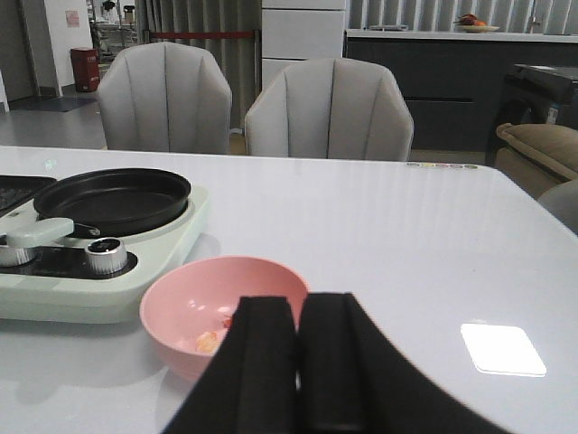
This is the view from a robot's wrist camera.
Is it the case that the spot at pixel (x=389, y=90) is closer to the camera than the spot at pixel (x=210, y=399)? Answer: no
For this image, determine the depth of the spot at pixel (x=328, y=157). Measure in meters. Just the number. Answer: 1.37
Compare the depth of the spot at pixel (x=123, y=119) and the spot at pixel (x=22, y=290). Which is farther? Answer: spot at pixel (x=123, y=119)
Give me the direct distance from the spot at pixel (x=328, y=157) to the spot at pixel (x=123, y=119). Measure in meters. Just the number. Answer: 0.83
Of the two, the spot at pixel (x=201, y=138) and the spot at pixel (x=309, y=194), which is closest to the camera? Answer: spot at pixel (x=309, y=194)
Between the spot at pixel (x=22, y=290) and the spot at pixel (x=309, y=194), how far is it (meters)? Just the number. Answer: 0.45
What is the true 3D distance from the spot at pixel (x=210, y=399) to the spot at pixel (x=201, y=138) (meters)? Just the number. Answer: 1.77
